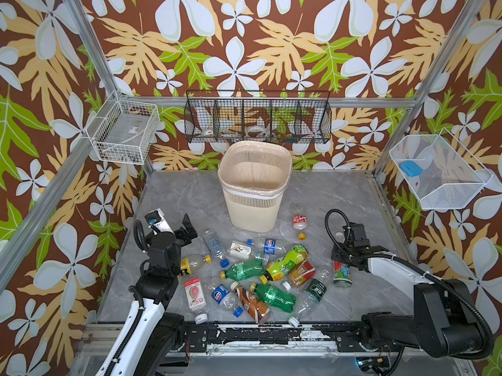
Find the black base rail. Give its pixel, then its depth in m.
(212, 338), 0.764 m
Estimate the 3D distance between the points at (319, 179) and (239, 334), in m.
0.785
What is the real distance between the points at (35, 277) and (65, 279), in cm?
10.9
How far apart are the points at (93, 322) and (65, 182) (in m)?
0.517
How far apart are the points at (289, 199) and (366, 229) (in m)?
0.357
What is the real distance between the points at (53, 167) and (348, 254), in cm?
85.7
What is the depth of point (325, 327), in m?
0.786
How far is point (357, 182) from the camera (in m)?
1.185
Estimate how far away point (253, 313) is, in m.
0.762
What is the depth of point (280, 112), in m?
0.961
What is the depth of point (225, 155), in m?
0.868
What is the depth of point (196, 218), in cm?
106.3
